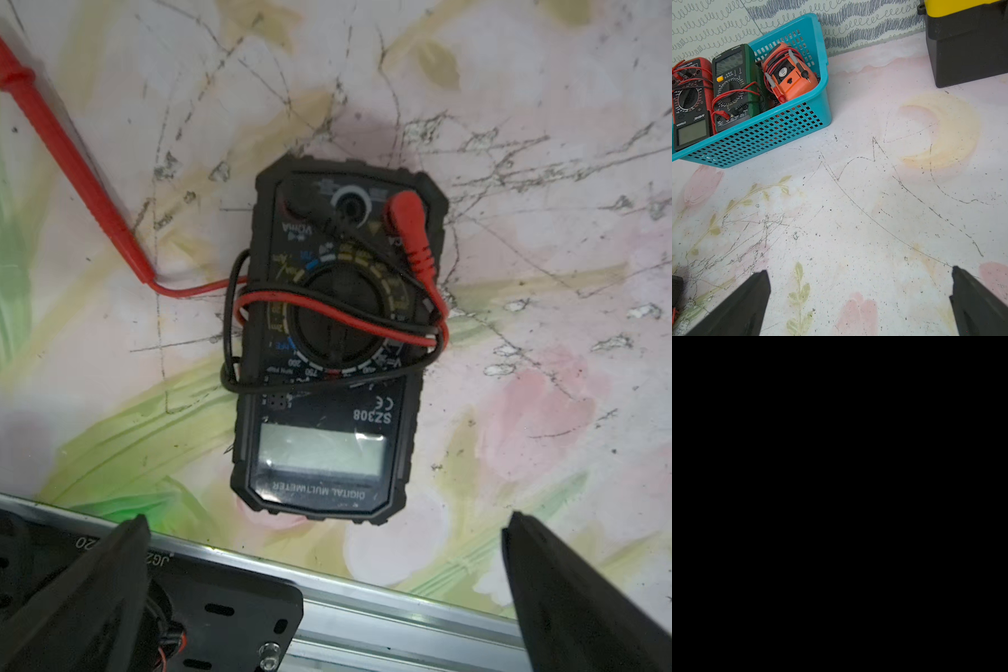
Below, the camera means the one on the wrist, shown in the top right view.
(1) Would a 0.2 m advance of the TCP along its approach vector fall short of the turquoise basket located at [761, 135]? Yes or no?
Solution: yes
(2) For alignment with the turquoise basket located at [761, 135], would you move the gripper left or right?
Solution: left
